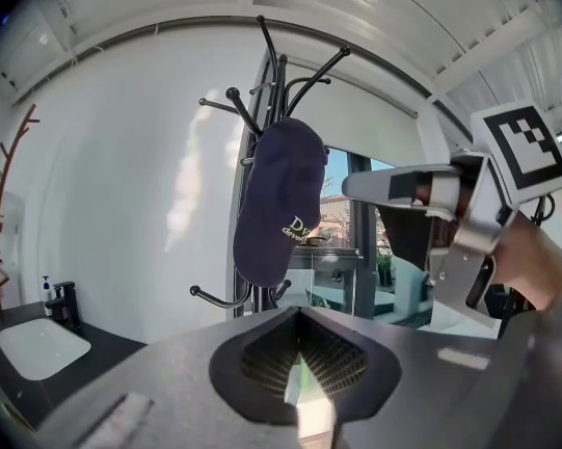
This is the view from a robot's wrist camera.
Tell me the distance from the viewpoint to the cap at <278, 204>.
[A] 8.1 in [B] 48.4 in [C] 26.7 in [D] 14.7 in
A
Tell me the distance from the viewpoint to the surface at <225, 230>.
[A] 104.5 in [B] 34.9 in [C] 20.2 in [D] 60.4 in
C
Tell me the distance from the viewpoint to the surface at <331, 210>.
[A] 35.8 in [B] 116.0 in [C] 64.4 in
A
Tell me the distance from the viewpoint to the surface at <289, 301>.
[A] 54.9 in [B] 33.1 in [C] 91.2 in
B
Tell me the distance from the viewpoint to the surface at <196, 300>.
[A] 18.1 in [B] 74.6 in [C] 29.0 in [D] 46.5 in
A
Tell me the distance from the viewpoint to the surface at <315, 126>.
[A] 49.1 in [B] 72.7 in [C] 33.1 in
C
